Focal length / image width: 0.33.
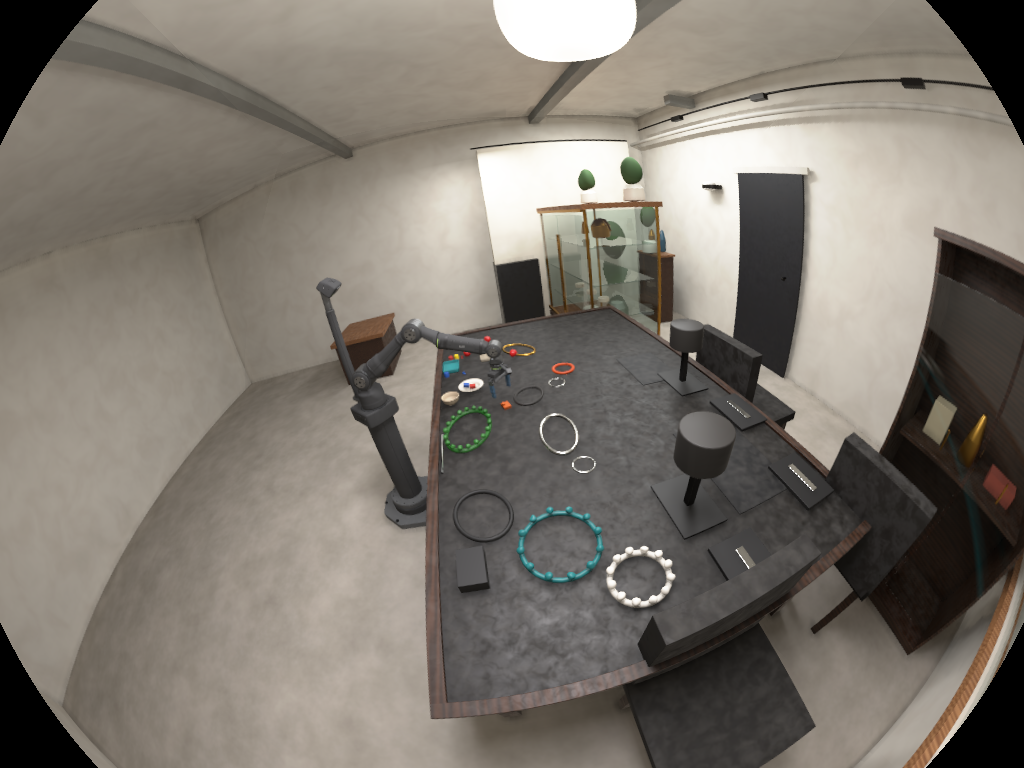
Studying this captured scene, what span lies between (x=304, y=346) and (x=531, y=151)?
15.085 feet

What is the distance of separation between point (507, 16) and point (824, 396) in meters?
3.675

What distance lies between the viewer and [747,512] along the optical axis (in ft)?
3.037

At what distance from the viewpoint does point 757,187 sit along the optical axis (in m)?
2.420

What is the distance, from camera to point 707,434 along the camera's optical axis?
0.836m

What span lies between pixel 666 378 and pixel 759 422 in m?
0.590

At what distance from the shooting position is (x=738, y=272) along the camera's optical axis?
3.224 meters

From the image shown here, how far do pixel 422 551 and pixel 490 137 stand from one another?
5010 mm

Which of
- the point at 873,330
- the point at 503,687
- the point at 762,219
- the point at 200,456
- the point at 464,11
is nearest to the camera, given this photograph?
the point at 503,687

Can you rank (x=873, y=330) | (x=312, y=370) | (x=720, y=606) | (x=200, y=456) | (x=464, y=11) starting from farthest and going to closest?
(x=312, y=370) > (x=200, y=456) > (x=873, y=330) > (x=464, y=11) > (x=720, y=606)

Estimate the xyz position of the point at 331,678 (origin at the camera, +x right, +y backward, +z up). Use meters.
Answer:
(-0.927, -1.102, -1.512)

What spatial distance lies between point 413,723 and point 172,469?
4.358m

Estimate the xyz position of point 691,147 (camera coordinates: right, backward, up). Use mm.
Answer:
(2298, -3191, 3027)

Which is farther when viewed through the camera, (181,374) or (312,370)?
(312,370)

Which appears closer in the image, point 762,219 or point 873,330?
point 873,330

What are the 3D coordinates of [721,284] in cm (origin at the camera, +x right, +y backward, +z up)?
(263.3, -359.5, 125.1)

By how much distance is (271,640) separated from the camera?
4.068ft

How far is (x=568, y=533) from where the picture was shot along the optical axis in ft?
3.388

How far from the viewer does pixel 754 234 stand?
2.718 m

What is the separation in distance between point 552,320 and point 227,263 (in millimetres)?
5342

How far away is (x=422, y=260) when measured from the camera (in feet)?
15.321

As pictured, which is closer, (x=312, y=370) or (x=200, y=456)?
(x=200, y=456)

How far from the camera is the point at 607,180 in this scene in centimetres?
415.2
